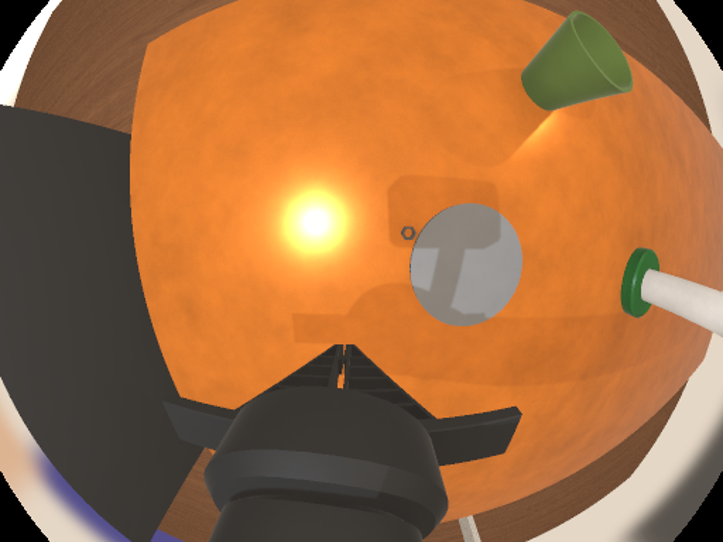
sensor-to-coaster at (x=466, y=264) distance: 188 mm
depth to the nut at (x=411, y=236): 184 mm
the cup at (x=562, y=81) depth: 112 mm
